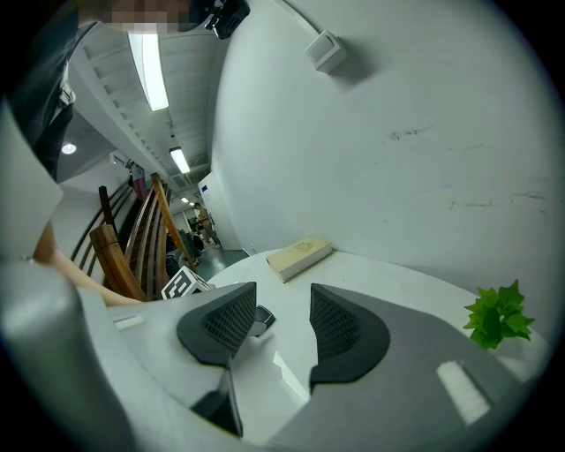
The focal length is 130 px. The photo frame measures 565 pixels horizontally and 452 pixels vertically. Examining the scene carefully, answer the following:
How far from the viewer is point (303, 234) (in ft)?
2.137

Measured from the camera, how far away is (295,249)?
0.518 metres

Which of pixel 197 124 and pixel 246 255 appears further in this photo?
pixel 246 255

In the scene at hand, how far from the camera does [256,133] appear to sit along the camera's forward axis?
0.653 meters

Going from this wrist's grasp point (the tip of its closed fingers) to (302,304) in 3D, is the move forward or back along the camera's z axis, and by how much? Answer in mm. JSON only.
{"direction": "forward", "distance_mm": 197}

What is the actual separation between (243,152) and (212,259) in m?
3.111

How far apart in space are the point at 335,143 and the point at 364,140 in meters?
0.086

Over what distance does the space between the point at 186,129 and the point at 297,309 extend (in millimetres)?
2764

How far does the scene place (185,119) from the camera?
1.454m

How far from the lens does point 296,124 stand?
0.407m

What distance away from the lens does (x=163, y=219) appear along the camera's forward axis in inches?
86.24

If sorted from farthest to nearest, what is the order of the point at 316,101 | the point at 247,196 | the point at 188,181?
the point at 188,181, the point at 247,196, the point at 316,101

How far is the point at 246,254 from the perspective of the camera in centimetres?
277.4

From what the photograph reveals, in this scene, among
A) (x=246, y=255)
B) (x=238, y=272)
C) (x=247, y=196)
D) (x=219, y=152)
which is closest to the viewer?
(x=238, y=272)

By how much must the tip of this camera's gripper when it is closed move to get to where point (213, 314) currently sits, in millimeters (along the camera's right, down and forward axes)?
(-27, -7, -53)

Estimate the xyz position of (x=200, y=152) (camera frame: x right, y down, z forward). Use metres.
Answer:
(-1.887, -1.597, 2.592)

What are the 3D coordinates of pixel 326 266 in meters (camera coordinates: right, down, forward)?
(0.146, 0.151, 0.422)

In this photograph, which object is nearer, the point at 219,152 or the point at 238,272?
the point at 238,272

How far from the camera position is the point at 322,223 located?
0.505 metres

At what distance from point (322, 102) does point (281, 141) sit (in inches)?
9.86

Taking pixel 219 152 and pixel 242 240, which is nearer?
pixel 219 152

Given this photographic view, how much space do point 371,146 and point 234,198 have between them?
5.635 ft

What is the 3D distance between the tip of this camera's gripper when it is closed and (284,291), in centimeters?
30.8

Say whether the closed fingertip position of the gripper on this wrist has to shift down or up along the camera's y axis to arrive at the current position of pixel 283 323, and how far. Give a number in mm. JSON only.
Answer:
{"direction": "down", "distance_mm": 183}

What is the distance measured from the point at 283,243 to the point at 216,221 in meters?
2.927

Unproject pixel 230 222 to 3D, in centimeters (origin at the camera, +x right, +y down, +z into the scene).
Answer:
(-118.7, 1.5, 293.7)

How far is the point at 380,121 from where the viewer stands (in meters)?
0.209
